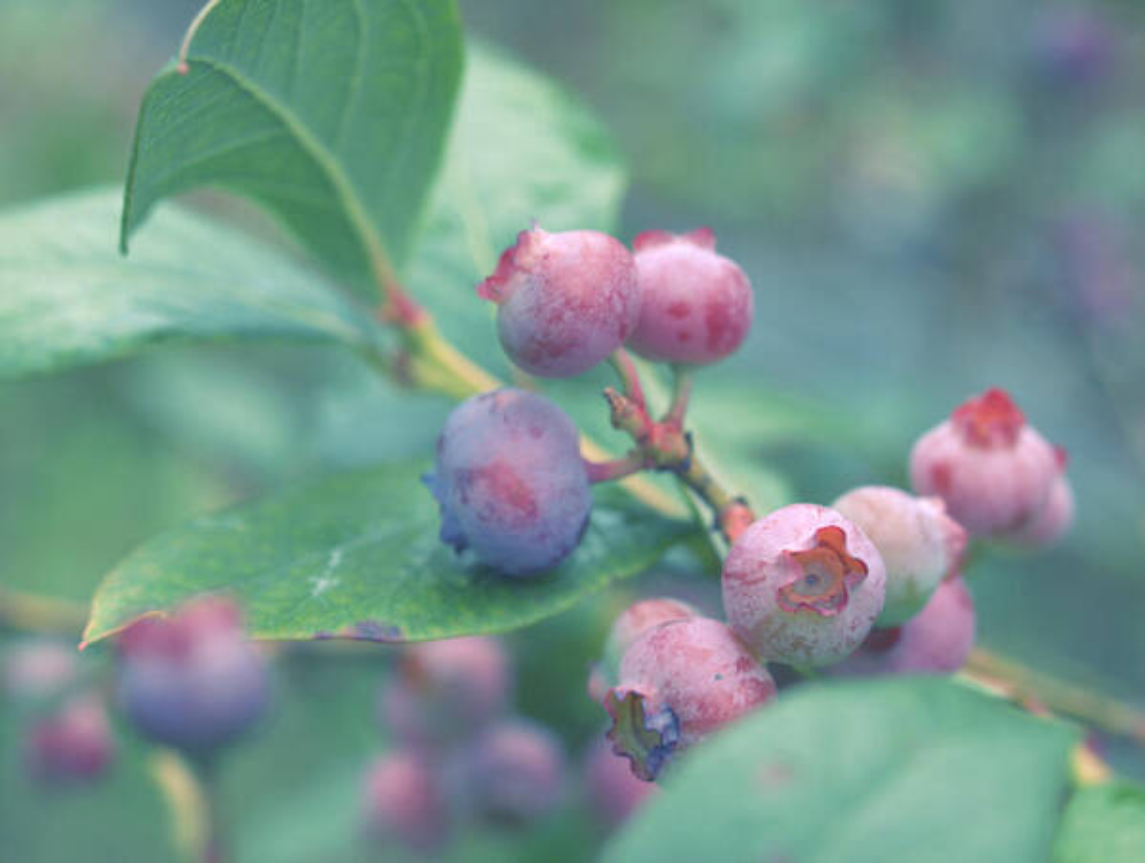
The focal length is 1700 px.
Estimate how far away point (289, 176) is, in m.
0.151
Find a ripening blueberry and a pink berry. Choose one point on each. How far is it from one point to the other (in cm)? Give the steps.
Ripening blueberry: at (512, 482), depth ~ 12.2 cm
Pink berry: at (682, 690), depth ~ 11.5 cm
Gap across the image ~ 1.8 cm
Depth gap = 12.2 - 11.5 = 0.7 cm
Total distance = sqrt(gap across the image**2 + depth gap**2) = sqrt(1.8**2 + 0.7**2) = 1.9 cm
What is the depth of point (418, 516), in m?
0.141
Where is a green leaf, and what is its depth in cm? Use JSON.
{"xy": [365, 568], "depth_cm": 13.2}
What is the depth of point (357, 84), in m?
0.144
